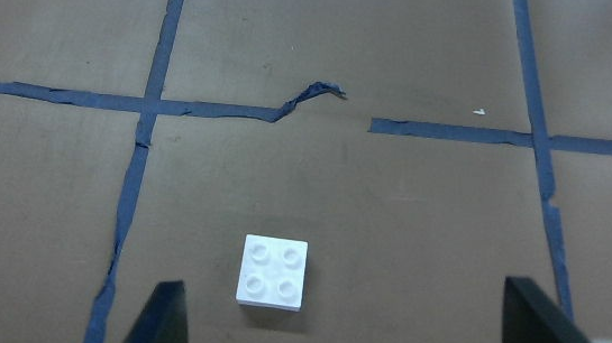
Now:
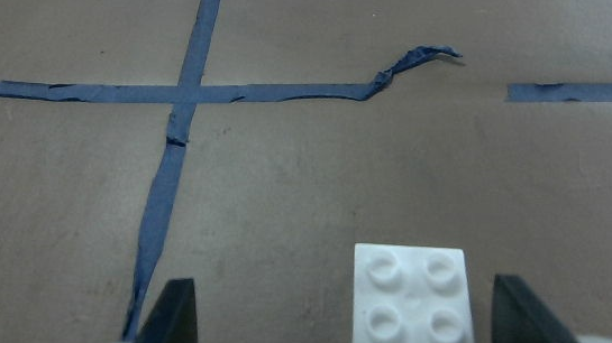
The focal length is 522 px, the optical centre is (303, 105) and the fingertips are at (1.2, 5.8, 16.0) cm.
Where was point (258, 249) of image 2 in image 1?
[192, 225]
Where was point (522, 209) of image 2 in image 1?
[358, 211]
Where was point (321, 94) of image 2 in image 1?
[244, 115]
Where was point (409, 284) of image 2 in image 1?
[272, 261]
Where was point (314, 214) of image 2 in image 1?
[229, 205]
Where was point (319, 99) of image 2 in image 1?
[242, 118]
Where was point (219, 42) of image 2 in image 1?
[176, 61]
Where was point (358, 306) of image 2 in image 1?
[242, 271]
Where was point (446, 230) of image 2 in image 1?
[309, 222]
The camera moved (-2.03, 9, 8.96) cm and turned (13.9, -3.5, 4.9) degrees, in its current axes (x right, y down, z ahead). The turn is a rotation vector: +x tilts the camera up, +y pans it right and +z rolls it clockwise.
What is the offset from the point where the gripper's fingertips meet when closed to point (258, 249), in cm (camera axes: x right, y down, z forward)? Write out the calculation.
Same point in image 1: (192, 225)
Lens distortion: small
With the camera's turn undone = (192, 225) rotated by (-13.9, 3.5, -4.9) degrees = (233, 376)
Parallax in y = 376 - 249 = 127 px
Pixels from centre = 376 - 105 = 271 px
Depth = (focal length * move down - pixels from centre * move ahead) / parallax = (522 * 9 - 271 * 8.96) / 127 = (4698 - 2428.16) / 127 = 2269.84 / 127 = 17.9 cm
Right of the camera = (x - centre x) * depth / focal length = (258 - 303) * 17.9 / 522 = -1.5 cm
Down from the camera = (y - centre y) * depth / focal length = (249 - 105) * 17.9 / 522 = 4.9 cm
From the fingertips = (right, down, depth) - fingertips = (-1.5, 4.9, 17.9) - (1.2, 5.8, 16.0) = (-2.7, -0.9, 1.9) cm
Between the fingers? no
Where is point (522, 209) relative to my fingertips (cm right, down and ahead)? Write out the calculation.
Same point in image 1: (358, 211)
Lens distortion: small
With the camera's turn undone = (358, 211) rotated by (-13.9, 3.5, -4.9) degrees = (412, 347)
Parallax in y = 347 - 209 = 138 px
Pixels from centre = 347 - 105 = 242 px
Depth = (focal length * move down - pixels from centre * move ahead) / parallax = (522 * 9 - 242 * 8.96) / 138 = (4698 - 2168.32) / 138 = 2529.68 / 138 = 18.3 cm
Right of the camera = (x - centre x) * depth / focal length = (522 - 303) * 18.3 / 522 = 7.7 cm
Down from the camera = (y - centre y) * depth / focal length = (209 - 105) * 18.3 / 522 = 3.6 cm
From the fingertips = (right, down, depth) - fingertips = (7.7, 3.6, 18.3) - (1.2, 5.8, 16.0) = (6.5, -2.2, 2.3) cm
Between the fingers? no
